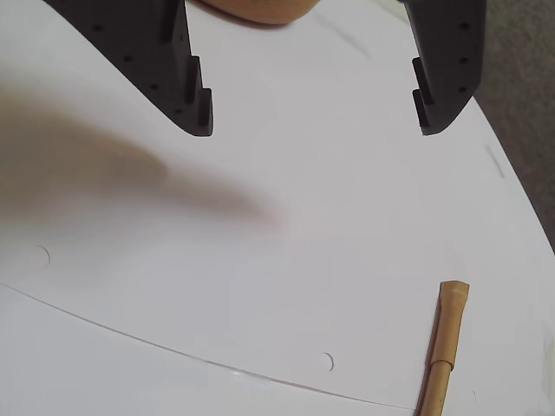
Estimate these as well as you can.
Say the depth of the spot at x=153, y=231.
4.6 inches

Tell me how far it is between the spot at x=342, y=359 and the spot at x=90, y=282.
5.6 inches

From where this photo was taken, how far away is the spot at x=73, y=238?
4.1 inches

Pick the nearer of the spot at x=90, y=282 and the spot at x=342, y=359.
the spot at x=90, y=282

